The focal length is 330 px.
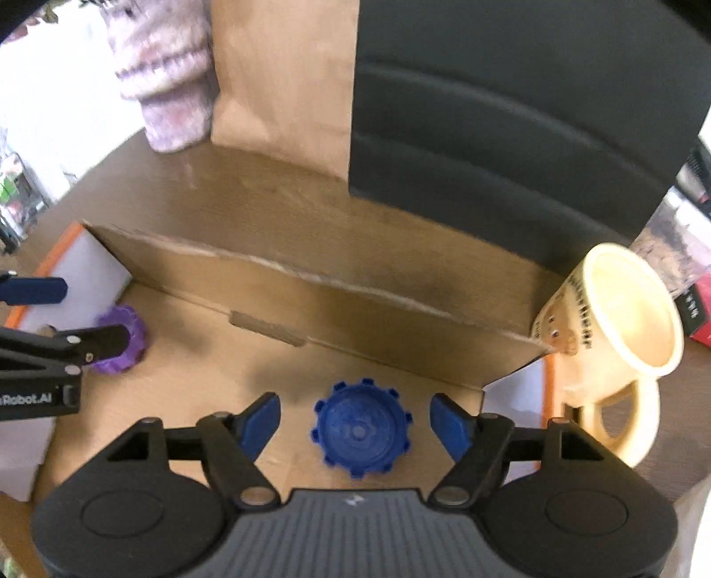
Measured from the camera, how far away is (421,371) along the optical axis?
0.662 ft

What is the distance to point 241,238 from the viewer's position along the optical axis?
26.8cm

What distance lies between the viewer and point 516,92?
0.162 metres

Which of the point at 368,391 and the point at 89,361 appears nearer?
the point at 89,361

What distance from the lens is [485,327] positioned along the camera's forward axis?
0.482ft

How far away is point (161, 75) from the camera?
0.808ft

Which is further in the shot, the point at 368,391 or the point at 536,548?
the point at 368,391

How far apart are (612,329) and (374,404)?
0.141 meters

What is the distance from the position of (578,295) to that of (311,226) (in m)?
0.214

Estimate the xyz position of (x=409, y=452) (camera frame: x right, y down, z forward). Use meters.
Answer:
(0.031, 0.077, 0.182)

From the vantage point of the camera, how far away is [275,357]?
0.687 ft

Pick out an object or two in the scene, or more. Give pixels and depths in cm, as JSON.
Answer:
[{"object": "purple cap", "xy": [137, 347], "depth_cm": 19.2}, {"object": "cream mug", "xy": [622, 324], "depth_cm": 19.3}, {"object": "dark blue toothed cap", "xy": [361, 437], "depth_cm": 16.9}]

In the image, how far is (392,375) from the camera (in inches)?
8.10

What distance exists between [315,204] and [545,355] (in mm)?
231

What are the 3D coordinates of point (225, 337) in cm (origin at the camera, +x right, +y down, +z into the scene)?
(-9.1, 1.2, 21.5)

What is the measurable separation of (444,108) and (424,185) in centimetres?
7.3

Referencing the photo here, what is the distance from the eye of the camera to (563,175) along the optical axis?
0.625 feet

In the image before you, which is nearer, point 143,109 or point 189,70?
point 189,70
